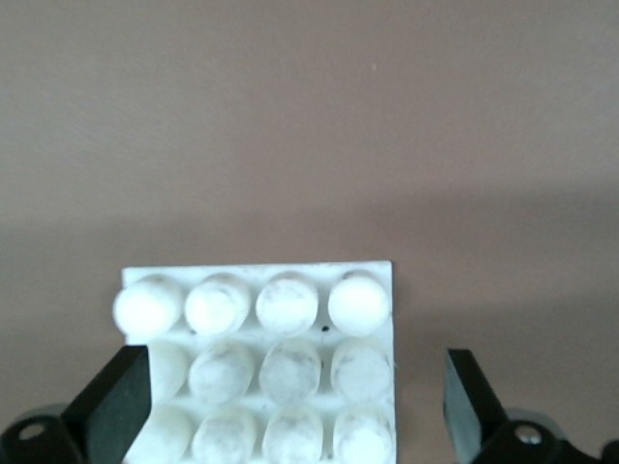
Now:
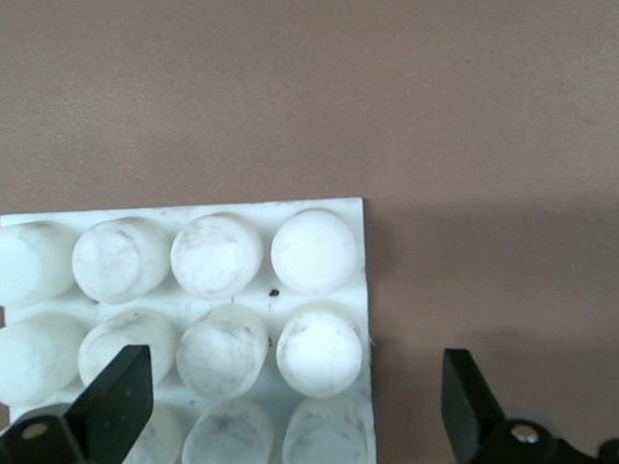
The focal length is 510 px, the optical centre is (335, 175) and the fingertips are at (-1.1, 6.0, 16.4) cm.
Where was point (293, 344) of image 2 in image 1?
[343, 370]
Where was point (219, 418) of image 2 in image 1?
[289, 419]
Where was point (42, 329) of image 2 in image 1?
[162, 355]
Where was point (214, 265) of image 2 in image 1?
[288, 314]
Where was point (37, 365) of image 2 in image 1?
[160, 381]
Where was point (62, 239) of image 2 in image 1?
[175, 290]
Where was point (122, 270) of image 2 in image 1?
[223, 317]
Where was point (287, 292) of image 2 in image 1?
[336, 331]
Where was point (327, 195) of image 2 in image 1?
[365, 258]
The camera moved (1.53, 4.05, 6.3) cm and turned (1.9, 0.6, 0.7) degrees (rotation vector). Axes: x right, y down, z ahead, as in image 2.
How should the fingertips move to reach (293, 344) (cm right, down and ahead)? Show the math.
Same point in image 1: (343, 370)
Lens distortion: small
Without the rotation = (343, 370) rotated by (-1.9, -0.6, -0.7) degrees = (340, 390)
Parallax in x = 340 − 293 = 47 px
Pixels from centre = 340 − 335 = 5 px
Depth = (focal length × move right − pixels from centre × move ahead) ÷ parallax = (510 × 1.53 − 5 × 6.3) ÷ 47 = (780.3 − 31.5) ÷ 47 = 748.8 ÷ 47 = 15.9 cm
Right of the camera = (x − centre x) × depth ÷ focal length = (293 − 335) × 15.9 ÷ 510 = -1.3 cm
Down from the camera = (y − centre y) × depth ÷ focal length = (344 − 175) × 15.9 ÷ 510 = 5.3 cm
From the fingertips = (right, down, depth) − fingertips = (-1.3, 5.3, 15.9) − (-1.1, 6.0, 16.4) = (-0.2, -0.7, -0.5) cm
Between the fingers? yes
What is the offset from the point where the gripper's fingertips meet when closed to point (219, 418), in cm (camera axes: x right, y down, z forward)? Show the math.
Same point in image 1: (289, 419)
Lens distortion: small
Without the rotation = (289, 419) rotated by (-1.9, -0.6, -0.7) degrees = (286, 441)
Parallax in x = 286 − 219 = 67 px
Pixels from centre = 286 − 335 = -49 px
Depth = (focal length × move right − pixels from centre × move ahead) ÷ parallax = (510 × 1.53 − (-49) × 6.3) ÷ 67 = (780.3 − (-308.7)) ÷ 67 = 1089 ÷ 67 = 16.3 cm
Right of the camera = (x − centre x) × depth ÷ focal length = (219 − 335) × 16.3 ÷ 510 = -3.7 cm
Down from the camera = (y − centre y) × depth ÷ focal length = (418 − 175) × 16.3 ÷ 510 = 7.8 cm
From the fingertips = (right, down, depth) − fingertips = (-3.7, 7.8, 16.3) − (-1.1, 6.0, 16.4) = (-2.6, 1.8, -0.1) cm
Between the fingers? no
